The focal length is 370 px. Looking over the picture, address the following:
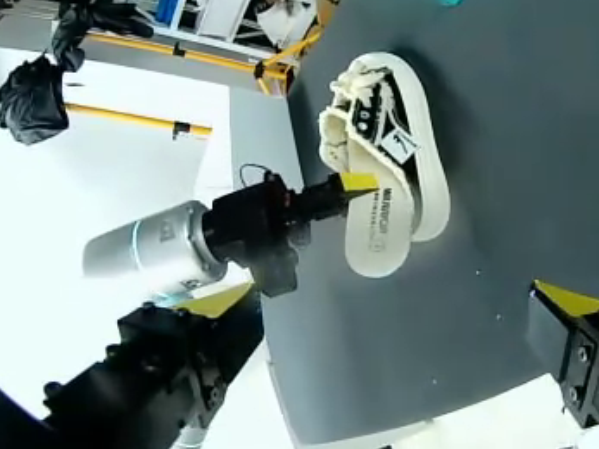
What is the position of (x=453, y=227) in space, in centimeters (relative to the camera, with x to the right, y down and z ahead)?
(15.8, 0.5, 35.6)

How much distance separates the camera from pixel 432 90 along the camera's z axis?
38.2 cm

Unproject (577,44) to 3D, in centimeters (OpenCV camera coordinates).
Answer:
(23.2, -15.1, 21.4)

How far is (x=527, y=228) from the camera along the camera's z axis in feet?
0.90

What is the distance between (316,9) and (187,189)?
149.7 cm

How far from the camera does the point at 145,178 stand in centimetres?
192.7

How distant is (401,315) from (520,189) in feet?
0.72

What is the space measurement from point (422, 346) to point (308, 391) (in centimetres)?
35.5

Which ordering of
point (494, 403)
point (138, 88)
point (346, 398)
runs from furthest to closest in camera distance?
point (138, 88), point (494, 403), point (346, 398)

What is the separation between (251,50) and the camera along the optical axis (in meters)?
2.40

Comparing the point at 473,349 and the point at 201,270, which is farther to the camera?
the point at 201,270

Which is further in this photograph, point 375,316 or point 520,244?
point 375,316

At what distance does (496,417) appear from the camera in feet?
3.44

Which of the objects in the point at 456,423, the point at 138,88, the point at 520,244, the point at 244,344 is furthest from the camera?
the point at 138,88

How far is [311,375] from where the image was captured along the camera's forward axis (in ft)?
2.14

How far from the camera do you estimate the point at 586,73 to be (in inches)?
8.32

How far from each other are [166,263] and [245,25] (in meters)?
2.57

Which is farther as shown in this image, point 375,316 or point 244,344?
point 375,316

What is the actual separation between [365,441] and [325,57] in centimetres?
136.0

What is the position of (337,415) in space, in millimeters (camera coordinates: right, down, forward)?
(44, 336, 576)

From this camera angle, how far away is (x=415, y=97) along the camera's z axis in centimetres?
37.1

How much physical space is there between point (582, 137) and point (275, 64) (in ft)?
7.63

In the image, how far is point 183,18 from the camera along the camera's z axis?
2.17 meters
